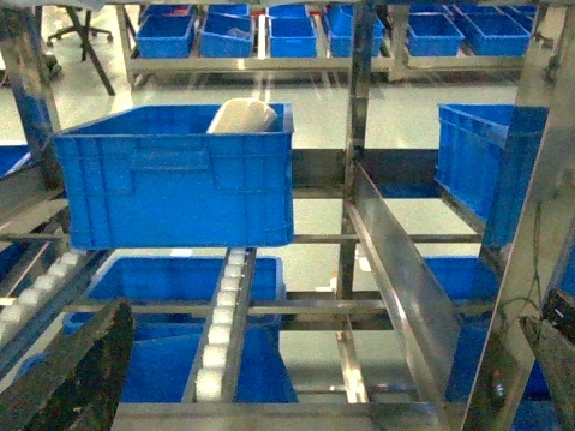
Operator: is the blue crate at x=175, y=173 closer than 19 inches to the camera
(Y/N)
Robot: N
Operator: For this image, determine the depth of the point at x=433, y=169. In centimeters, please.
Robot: approx. 104.1 centimeters
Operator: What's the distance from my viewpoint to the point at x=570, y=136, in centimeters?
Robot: approx. 23.9 centimeters
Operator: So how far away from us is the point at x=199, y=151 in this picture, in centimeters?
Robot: approx. 62.6 centimeters
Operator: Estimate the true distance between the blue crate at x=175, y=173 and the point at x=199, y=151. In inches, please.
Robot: approx. 1.8 inches
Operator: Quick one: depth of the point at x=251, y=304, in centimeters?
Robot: approx. 62.7 centimeters
